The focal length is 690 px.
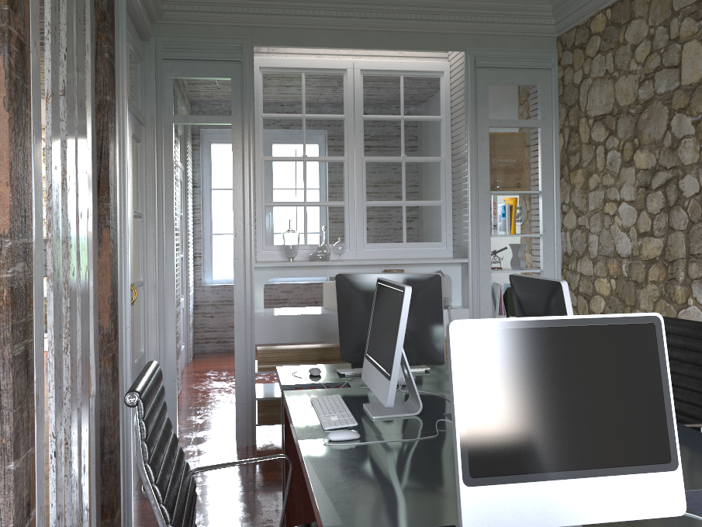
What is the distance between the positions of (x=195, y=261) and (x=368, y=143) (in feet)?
12.6

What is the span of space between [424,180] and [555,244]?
1048mm

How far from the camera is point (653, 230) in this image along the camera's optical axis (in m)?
3.83

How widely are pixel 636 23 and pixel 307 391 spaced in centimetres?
281

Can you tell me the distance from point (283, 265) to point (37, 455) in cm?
271

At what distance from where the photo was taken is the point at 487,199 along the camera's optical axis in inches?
190

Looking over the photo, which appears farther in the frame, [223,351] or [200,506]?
[223,351]

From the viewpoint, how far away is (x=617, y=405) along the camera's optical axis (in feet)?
4.78

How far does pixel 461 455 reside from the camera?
54.7 inches

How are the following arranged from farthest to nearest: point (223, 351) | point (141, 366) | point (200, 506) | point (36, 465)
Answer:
point (223, 351) > point (141, 366) > point (200, 506) > point (36, 465)

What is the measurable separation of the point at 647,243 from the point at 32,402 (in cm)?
329

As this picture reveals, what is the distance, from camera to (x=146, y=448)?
169 centimetres

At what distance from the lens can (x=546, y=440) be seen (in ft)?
4.66

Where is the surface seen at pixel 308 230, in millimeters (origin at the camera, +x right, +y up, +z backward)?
(-310, 243, -4980)

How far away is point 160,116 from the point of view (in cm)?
442

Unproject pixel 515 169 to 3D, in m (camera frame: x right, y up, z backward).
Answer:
(1.20, 0.69, -4.99)

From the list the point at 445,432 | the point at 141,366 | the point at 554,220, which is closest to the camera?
the point at 445,432

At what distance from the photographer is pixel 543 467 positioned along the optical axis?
141cm

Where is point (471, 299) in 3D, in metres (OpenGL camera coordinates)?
(0.84, -0.25, -4.83)

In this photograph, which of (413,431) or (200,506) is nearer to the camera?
(413,431)

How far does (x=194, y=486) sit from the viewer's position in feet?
6.94

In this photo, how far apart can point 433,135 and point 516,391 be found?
12.8ft

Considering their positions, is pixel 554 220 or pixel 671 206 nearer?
pixel 671 206
